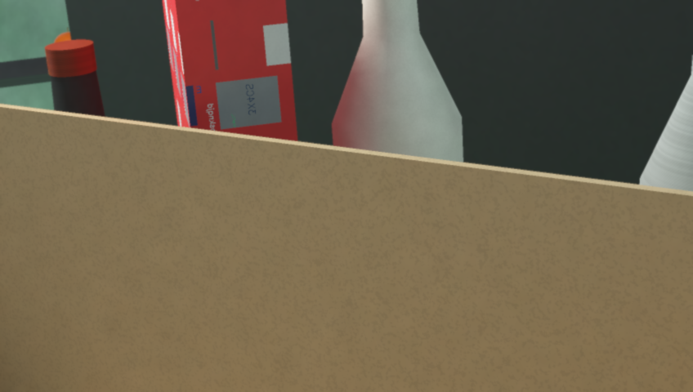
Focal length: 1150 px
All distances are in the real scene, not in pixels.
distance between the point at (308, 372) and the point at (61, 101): 10.5 inches.
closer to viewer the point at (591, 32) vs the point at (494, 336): The point at (494, 336).
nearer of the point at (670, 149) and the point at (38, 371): The point at (670, 149).
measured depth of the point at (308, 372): 22.2 inches.
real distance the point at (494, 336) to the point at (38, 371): 12.5 inches.
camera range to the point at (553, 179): 17.9 inches.
